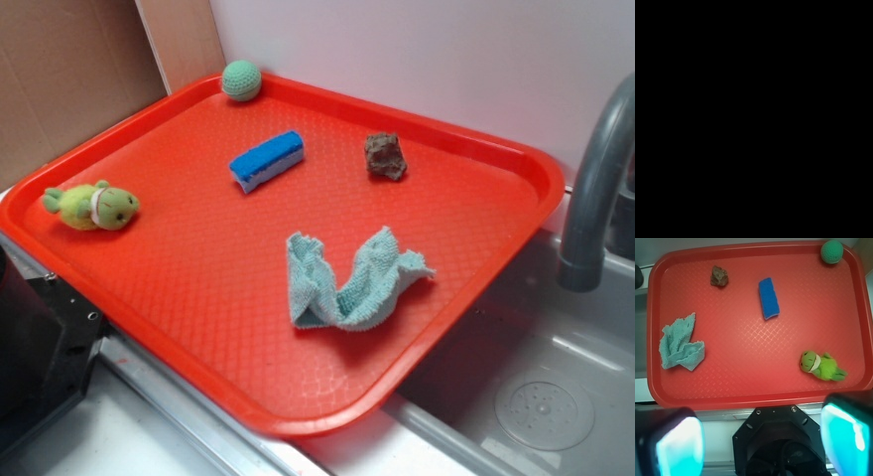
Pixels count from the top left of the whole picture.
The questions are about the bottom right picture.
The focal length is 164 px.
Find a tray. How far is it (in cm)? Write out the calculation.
Pixel: (762, 396)
Endpoints: (647, 332), (871, 317)
Size in the image = sqrt((871 - 647)^2 + (332 - 317)^2) = 225 px
True size ≈ 40.8 cm
Depth = focal length * true size / size in the image = 164 * 40.8 / 225 = 29.7 cm
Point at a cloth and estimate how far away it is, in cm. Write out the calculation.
Pixel: (680, 344)
Endpoints: (673, 322), (687, 369)
Size in the image = sqrt((687 - 673)^2 + (369 - 322)^2) = 49 px
True size ≈ 8.5 cm
Depth = focal length * true size / size in the image = 164 * 8.5 / 49 = 28.4 cm
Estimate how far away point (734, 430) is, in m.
0.292
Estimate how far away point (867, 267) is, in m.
0.292
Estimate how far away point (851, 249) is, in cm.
30.2
